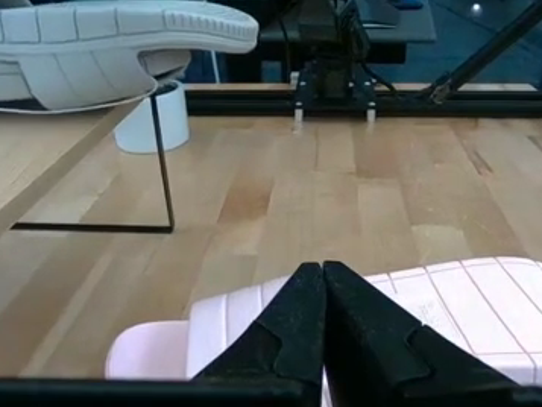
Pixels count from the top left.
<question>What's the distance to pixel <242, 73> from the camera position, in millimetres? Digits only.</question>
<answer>1038</answer>
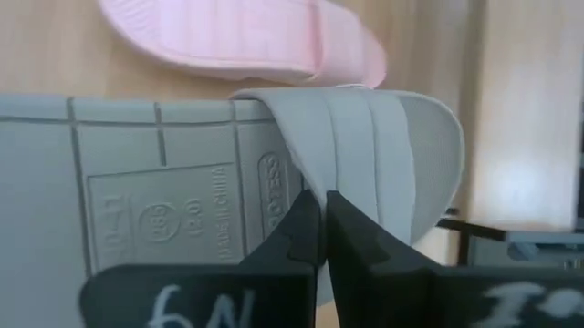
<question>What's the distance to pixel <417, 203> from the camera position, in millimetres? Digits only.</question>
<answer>140</answer>
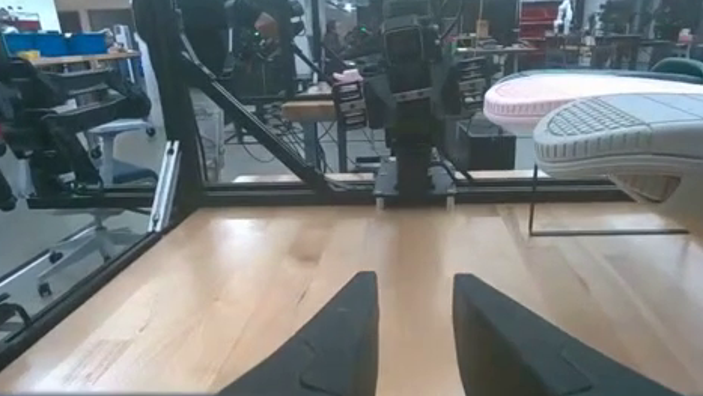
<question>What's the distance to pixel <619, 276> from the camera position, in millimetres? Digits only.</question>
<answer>507</answer>
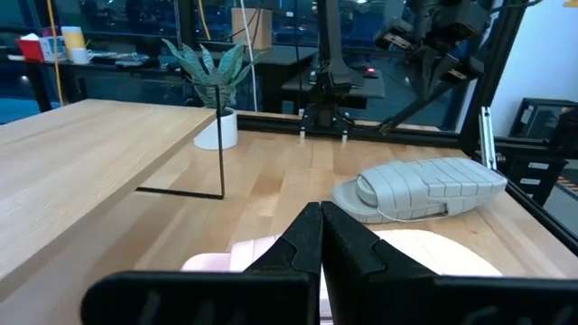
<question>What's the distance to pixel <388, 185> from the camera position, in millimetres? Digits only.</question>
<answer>434</answer>
